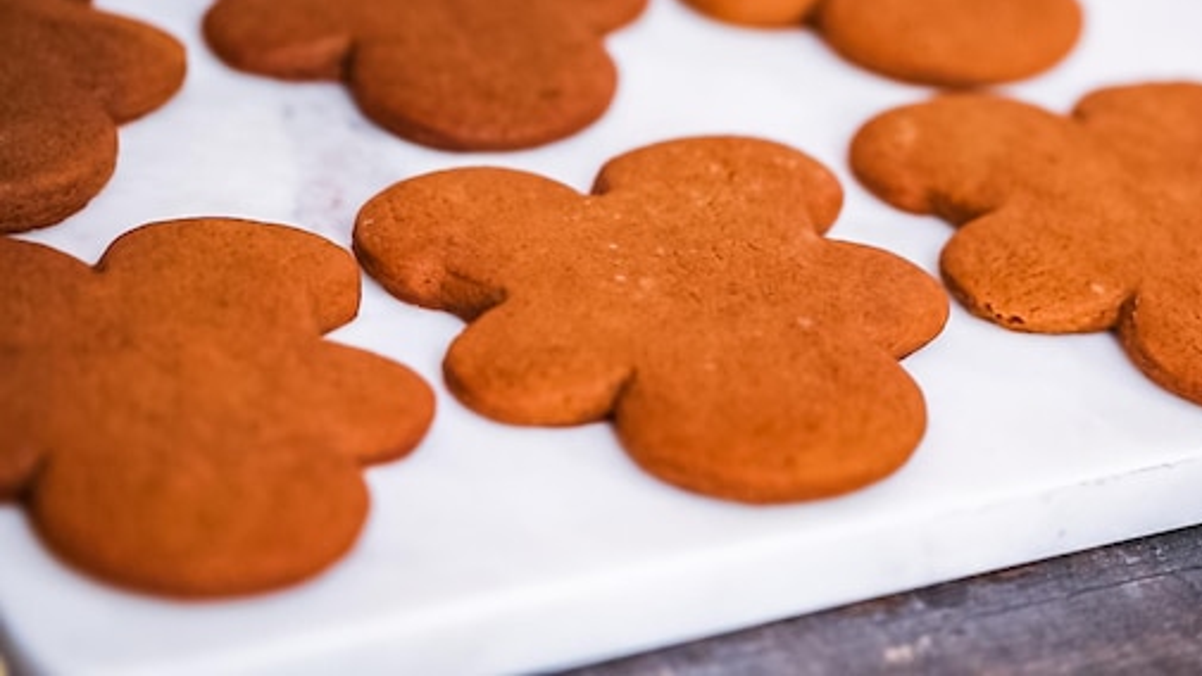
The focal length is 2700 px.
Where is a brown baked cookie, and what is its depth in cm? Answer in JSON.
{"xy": [674, 310], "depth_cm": 38.8}
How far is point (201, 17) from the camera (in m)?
0.46
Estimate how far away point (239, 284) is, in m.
0.39
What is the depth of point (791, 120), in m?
0.45
